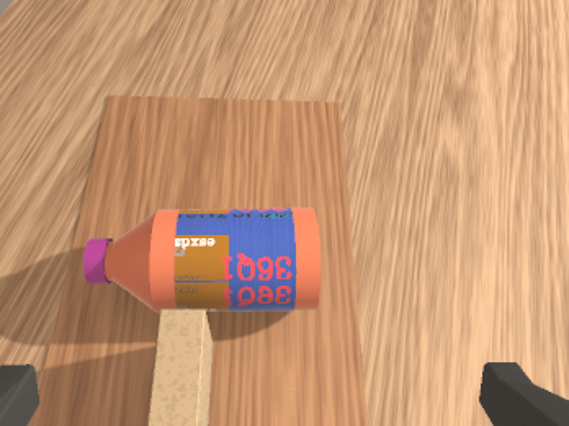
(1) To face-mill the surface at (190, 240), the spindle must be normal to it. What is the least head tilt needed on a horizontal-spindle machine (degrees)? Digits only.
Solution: 88
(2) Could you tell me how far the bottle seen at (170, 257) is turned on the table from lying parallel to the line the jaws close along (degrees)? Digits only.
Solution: 1
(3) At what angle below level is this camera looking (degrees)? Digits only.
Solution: 62
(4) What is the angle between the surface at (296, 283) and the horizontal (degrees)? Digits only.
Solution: 49
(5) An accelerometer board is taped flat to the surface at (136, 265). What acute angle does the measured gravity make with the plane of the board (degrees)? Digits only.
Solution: 46
